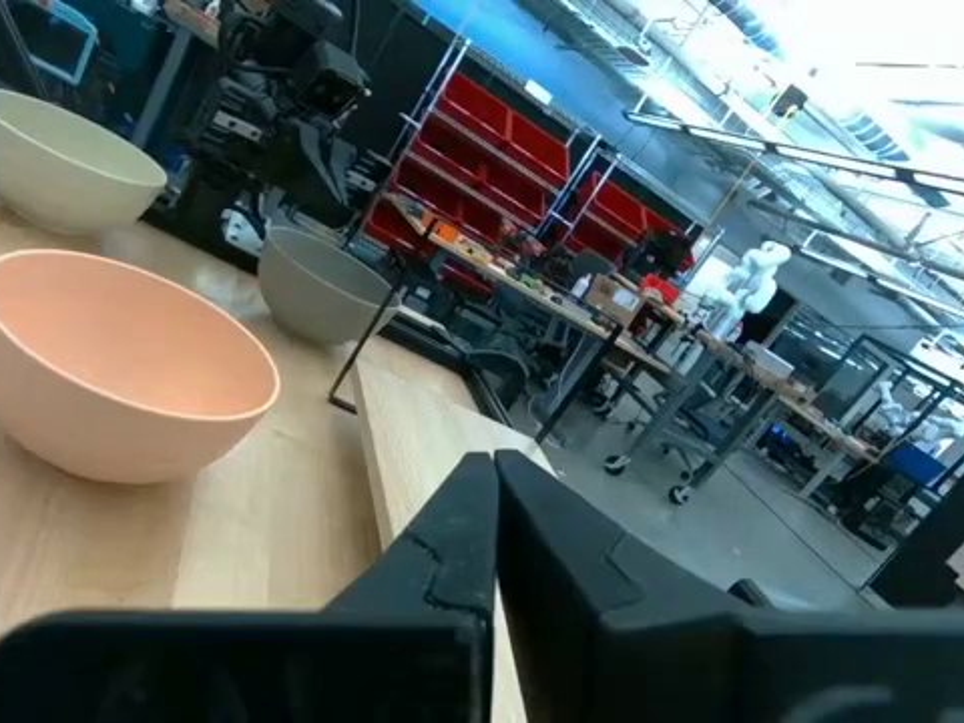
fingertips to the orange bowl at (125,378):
33.9 centimeters
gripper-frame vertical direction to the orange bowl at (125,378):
down
